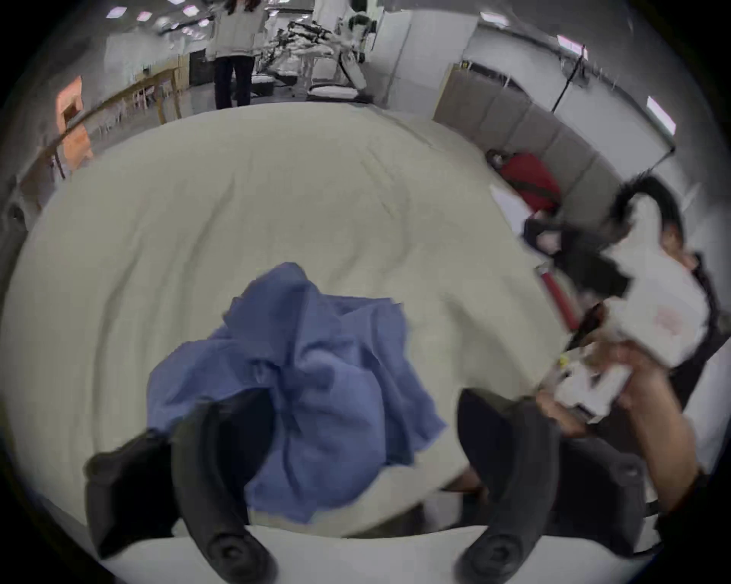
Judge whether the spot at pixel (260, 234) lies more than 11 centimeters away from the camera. Yep.
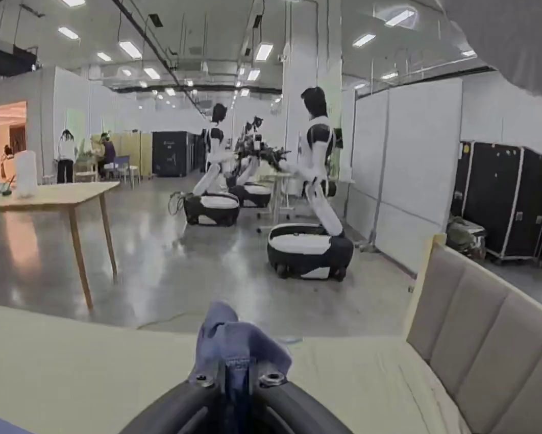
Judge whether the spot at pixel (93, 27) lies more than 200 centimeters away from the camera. Yep.
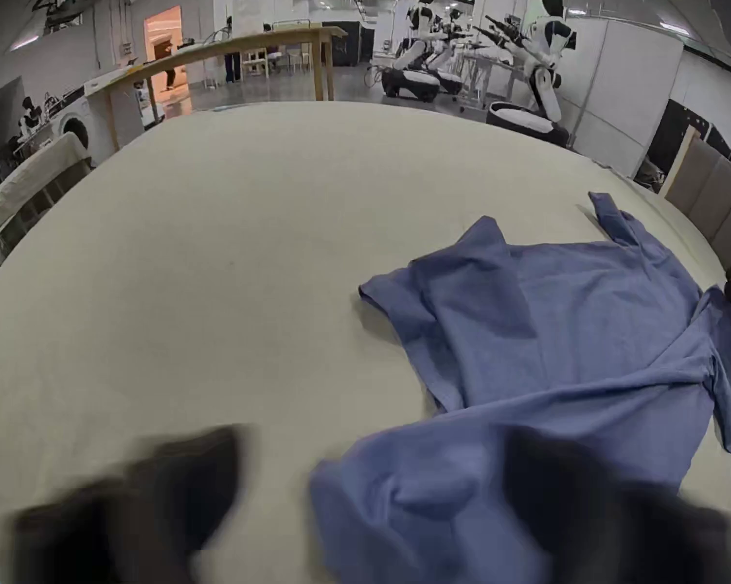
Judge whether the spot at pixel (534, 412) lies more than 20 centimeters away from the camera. Nope.
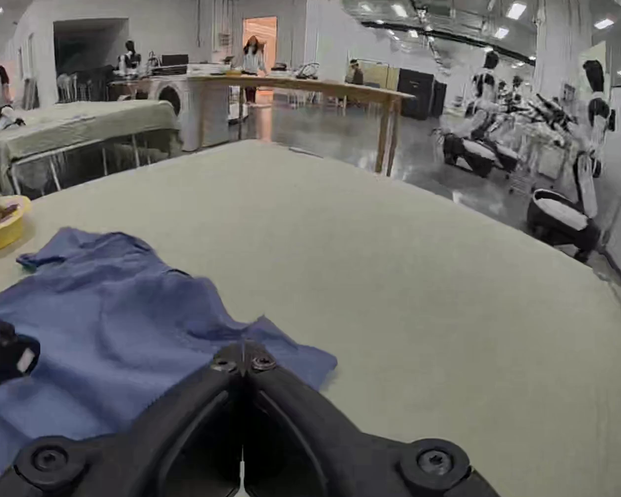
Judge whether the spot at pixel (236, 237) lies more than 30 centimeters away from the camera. Yep.
